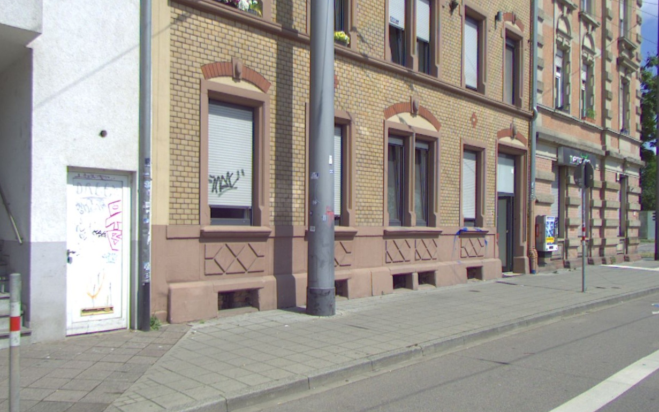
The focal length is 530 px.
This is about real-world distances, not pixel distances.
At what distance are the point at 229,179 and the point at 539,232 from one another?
11283 mm

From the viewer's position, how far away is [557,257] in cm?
1802

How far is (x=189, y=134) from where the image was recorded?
767 cm

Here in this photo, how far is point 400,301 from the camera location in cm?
995

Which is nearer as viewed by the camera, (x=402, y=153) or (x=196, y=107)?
(x=196, y=107)

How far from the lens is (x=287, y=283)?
892 centimetres

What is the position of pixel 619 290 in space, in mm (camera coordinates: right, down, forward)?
(6556, 1874, 12893)

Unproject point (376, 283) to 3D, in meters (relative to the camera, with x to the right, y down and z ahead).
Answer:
(0.90, 1.49, 10.67)

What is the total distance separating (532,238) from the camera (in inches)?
637

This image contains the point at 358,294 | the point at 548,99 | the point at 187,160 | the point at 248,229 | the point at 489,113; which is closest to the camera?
the point at 187,160

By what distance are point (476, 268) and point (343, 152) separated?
19.0 feet

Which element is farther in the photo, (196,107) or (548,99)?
(548,99)

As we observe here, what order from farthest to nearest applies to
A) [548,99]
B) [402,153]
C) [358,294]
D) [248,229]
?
[548,99], [402,153], [358,294], [248,229]

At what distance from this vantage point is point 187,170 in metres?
7.61

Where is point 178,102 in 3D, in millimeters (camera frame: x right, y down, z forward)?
(-2185, -1443, 7540)

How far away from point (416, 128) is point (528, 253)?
21.0ft

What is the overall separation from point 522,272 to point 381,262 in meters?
6.72

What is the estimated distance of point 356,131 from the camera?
10.4 metres

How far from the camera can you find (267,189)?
874cm

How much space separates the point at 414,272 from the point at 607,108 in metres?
13.3

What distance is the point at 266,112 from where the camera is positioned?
28.5ft

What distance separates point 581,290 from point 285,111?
808 cm

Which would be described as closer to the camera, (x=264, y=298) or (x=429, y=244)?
(x=264, y=298)
